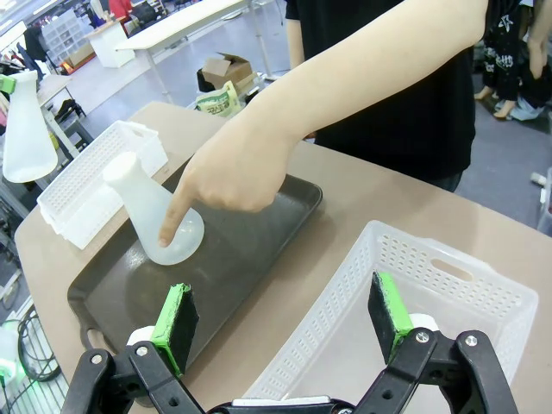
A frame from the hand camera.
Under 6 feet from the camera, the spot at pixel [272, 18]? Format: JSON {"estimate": false}
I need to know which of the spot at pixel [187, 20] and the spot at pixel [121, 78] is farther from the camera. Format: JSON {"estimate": "spot at pixel [121, 78]"}
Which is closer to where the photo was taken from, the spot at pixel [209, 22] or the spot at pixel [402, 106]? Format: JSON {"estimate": "spot at pixel [402, 106]"}
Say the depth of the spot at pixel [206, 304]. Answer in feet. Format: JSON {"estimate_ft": 1.3}
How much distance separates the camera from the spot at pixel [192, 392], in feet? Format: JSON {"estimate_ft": 1.1}
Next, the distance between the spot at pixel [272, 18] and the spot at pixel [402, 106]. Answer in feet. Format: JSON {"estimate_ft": 14.1}
